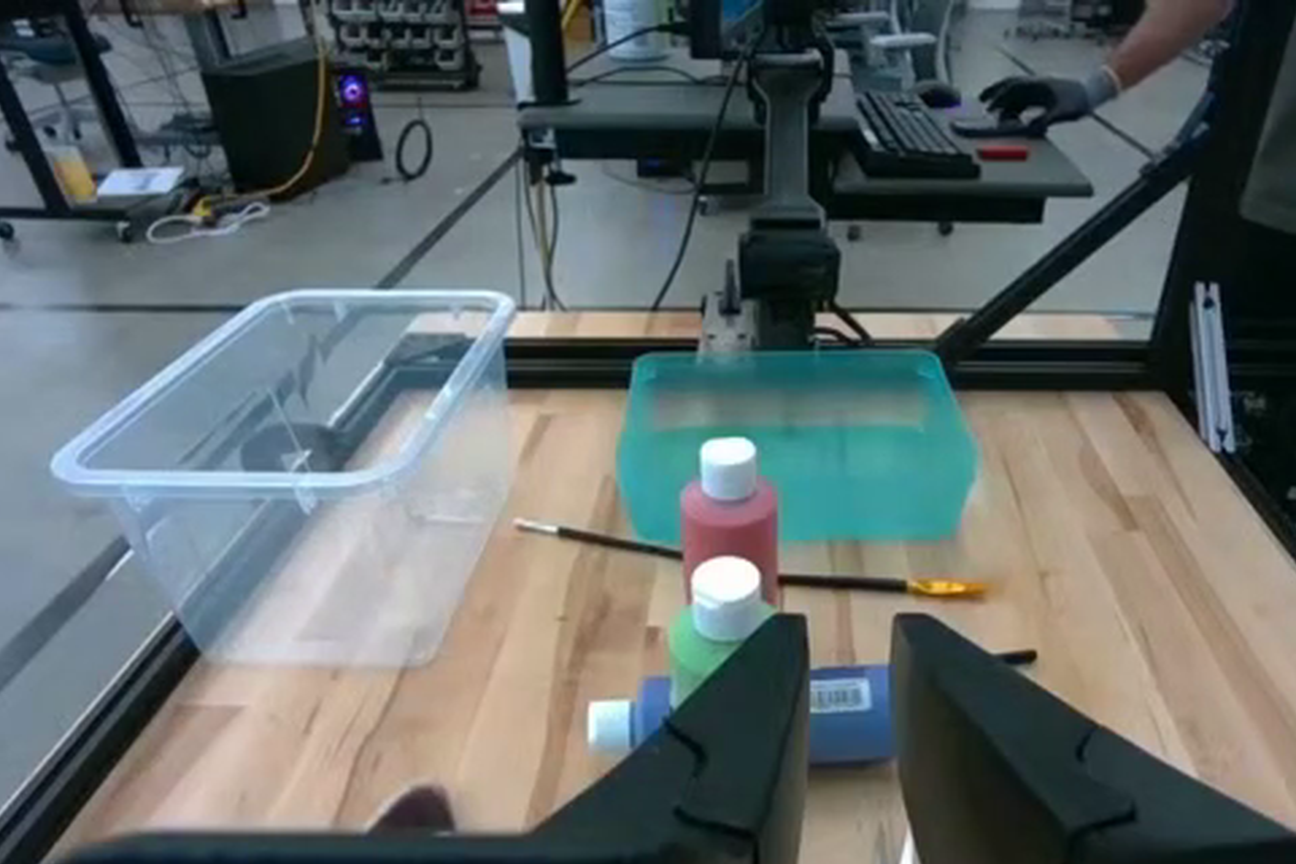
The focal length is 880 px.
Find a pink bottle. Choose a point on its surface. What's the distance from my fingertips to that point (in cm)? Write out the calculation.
Where the fingertips would meet: at (855, 648), depth ≈ 11.0 cm
Pink bottle: at (727, 498), depth ≈ 42.4 cm
Forward = object depth − fingertip depth = 42.4 − 11.0 = 31.4 cm
Right of the fingertips ≈ -3.2 cm
Down from the fingertips ≈ -1.8 cm
Total distance = √(forward² + right² + down²) = √(31.4² + (-3.2)² + (-1.8)²) = 31.6 cm
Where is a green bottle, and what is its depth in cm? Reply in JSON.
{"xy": [727, 608], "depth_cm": 33.4}
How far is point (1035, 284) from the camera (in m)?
0.770
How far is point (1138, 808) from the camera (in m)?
0.060
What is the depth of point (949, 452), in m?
0.662
